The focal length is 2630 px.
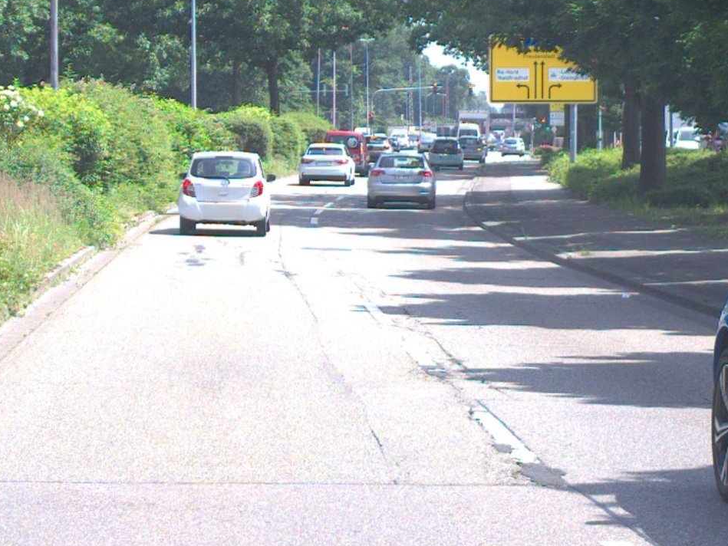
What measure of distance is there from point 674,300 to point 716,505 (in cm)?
1872

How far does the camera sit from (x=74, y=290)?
29.2 meters

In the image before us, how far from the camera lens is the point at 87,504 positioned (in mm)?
11672

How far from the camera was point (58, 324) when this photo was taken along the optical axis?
77.8 feet

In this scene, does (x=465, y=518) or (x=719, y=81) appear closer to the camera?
(x=465, y=518)

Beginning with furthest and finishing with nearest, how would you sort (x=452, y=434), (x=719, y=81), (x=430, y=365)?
(x=719, y=81) → (x=430, y=365) → (x=452, y=434)

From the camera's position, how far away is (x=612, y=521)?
37.6 ft

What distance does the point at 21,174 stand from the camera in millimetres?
39292

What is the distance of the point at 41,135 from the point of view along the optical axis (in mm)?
43522

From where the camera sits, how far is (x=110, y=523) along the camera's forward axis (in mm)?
11090

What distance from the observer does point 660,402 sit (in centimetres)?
1775

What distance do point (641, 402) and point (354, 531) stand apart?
23.0 feet

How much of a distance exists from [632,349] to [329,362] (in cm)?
371

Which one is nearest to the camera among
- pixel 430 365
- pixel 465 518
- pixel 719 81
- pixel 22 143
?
pixel 465 518

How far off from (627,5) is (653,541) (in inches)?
1395

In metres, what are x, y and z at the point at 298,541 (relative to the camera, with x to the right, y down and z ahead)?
(-0.26, 1.07, 10.61)

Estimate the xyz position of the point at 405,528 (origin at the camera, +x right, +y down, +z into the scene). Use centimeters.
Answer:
(18, 107, 1114)

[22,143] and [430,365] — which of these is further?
[22,143]

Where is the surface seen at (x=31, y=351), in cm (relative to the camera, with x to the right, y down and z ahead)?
(-261, 62, 2058)

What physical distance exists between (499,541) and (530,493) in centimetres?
177

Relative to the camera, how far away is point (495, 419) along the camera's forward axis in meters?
16.1

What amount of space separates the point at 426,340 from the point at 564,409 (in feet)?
21.0

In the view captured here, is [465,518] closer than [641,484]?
Yes
